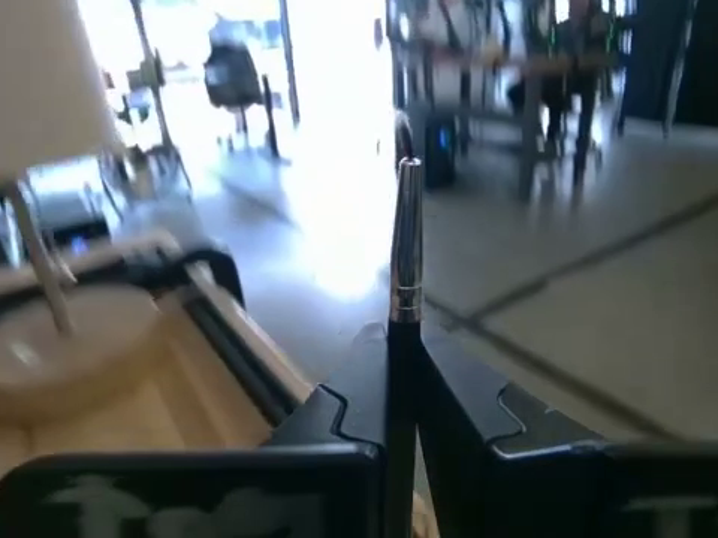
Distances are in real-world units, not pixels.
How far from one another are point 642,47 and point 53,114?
501.2cm

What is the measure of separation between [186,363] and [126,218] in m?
3.302

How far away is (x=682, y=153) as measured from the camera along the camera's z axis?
3.790m

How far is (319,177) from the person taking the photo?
152.33 inches

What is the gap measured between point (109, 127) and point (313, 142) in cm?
454.8

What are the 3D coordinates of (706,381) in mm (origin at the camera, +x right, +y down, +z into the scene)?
(1110, 360, 1527)

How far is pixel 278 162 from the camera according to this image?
438.5 centimetres

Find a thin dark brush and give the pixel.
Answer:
(407, 224)

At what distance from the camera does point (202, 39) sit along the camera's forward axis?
4.219 metres

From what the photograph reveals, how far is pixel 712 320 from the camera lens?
181.3 cm

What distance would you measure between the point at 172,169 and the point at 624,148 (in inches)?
144.34

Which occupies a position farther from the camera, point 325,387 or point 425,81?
point 425,81

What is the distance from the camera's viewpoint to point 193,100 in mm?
4488

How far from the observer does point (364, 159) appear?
4.220 metres

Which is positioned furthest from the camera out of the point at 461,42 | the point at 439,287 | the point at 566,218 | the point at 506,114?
the point at 461,42

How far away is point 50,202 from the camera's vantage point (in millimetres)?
2101

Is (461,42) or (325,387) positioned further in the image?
(461,42)

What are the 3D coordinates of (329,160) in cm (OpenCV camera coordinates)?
(-25.6, -96.1, 429.7)
